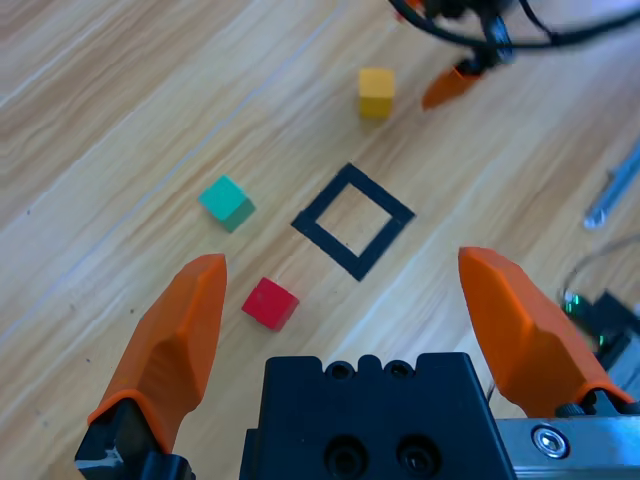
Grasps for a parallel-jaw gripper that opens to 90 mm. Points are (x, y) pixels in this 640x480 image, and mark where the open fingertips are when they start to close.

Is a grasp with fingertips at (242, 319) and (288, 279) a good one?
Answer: Yes

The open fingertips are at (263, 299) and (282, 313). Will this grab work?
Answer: No

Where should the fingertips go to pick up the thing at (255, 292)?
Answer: [[249, 289], [297, 322]]

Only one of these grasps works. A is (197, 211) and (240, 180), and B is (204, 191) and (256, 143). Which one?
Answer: A

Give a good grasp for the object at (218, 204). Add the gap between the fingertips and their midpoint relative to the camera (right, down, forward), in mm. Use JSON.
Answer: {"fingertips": [[200, 211], [261, 203]], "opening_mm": 70, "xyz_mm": [-100, -40, 447]}

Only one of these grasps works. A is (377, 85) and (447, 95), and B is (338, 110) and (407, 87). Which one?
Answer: B

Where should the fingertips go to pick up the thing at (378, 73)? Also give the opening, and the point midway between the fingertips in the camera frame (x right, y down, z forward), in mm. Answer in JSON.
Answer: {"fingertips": [[350, 98], [399, 100]], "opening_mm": 59, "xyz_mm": [67, -174, 475]}

